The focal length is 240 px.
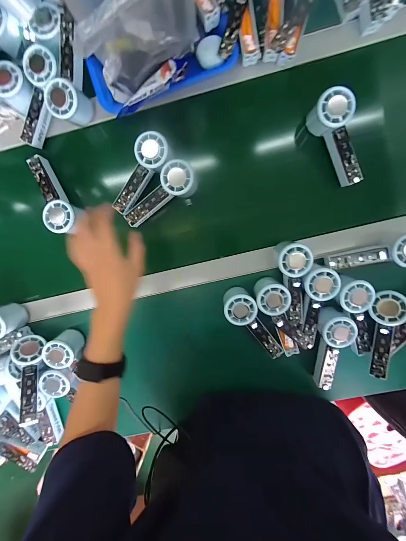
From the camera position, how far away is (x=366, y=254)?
0.420 metres

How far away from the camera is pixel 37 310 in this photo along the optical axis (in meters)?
0.523

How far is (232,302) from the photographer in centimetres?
42.9

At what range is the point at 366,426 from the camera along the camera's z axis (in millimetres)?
842

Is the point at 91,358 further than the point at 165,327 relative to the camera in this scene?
No

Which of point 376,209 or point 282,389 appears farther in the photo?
point 376,209

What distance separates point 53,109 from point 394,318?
2.213 feet

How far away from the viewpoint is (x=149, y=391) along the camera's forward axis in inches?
19.85

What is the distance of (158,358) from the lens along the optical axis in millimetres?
532

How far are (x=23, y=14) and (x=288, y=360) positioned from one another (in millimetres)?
756

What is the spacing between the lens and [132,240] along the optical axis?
363 mm

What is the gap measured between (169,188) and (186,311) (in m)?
0.275

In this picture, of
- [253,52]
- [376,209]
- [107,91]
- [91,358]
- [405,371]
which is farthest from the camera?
[376,209]

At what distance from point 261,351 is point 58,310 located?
0.456 metres

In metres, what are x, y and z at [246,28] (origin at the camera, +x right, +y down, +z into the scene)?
(0.072, -0.396, 0.398)

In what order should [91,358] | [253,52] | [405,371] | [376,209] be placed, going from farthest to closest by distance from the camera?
[376,209]
[405,371]
[253,52]
[91,358]

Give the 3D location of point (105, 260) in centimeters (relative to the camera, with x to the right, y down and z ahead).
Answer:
(-13.3, -1.3, 33.1)

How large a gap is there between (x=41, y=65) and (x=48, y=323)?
0.477 meters

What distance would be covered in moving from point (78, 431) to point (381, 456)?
0.992 m

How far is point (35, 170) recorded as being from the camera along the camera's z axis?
447 millimetres

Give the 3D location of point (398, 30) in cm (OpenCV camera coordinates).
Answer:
(33.8, -41.5, 42.1)

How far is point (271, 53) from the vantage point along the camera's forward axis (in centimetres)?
40.6

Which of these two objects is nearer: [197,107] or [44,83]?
[44,83]
